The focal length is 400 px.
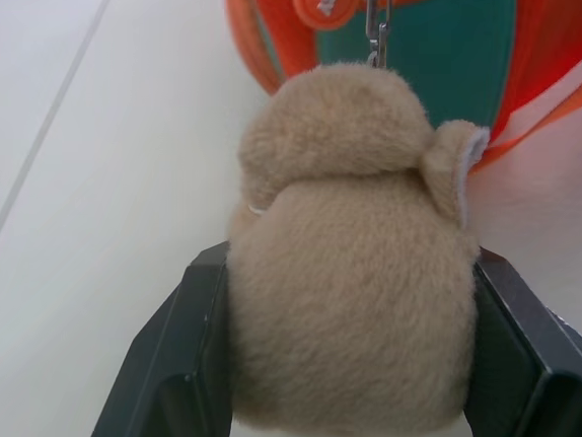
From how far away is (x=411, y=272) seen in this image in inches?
2.64

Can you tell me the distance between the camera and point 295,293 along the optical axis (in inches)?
2.69

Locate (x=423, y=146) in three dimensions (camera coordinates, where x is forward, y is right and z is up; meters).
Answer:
(0.075, 0.025, 0.014)

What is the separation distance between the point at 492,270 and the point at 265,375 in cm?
4.5

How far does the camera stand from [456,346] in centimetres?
6.6

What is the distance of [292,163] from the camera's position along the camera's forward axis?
7.9 centimetres

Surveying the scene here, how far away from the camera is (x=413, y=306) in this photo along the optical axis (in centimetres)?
6.6

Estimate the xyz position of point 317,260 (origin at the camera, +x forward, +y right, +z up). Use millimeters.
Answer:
(69, 5, -7)

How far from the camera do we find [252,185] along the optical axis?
0.086 meters

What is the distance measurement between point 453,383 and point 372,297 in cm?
2.1

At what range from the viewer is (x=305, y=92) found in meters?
0.079

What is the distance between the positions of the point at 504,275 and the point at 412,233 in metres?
0.019

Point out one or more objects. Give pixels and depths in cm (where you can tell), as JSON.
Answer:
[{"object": "plush toy", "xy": [355, 250], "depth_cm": 6.8}, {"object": "metal clip", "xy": [375, 22]}]

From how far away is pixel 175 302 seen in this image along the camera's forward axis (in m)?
0.070

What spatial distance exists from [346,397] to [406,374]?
0.011 metres
